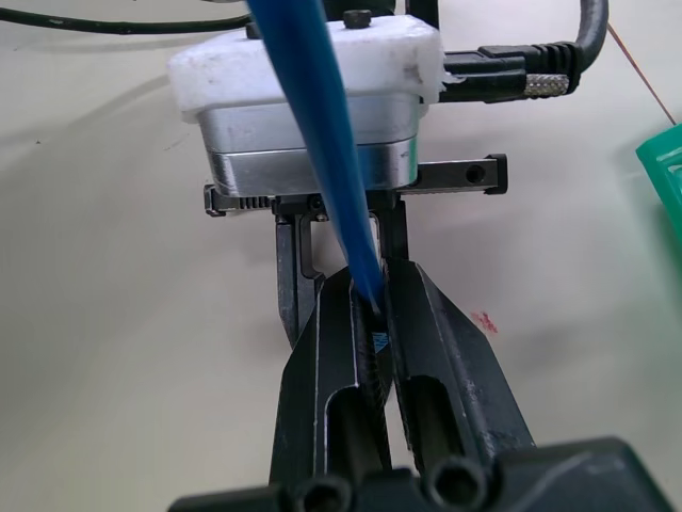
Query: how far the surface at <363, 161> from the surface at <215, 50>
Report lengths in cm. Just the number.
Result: 3.6
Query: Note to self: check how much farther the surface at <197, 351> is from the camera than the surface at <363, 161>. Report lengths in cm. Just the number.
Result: 8.8
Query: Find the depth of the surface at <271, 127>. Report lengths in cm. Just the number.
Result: 8.6
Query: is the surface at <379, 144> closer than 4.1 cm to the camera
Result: Nope
